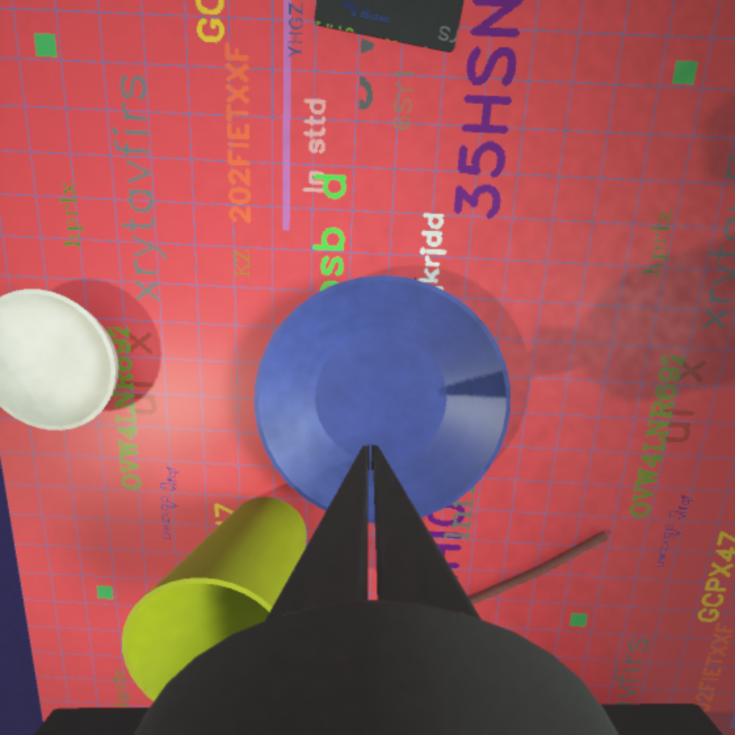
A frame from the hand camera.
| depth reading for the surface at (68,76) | 18.9 cm |
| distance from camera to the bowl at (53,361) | 21.5 cm |
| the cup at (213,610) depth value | 20.2 cm |
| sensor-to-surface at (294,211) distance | 20.0 cm |
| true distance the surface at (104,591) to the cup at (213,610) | 12.8 cm |
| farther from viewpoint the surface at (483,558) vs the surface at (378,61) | The surface at (483,558) |
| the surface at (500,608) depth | 24.7 cm |
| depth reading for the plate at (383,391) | 21.5 cm |
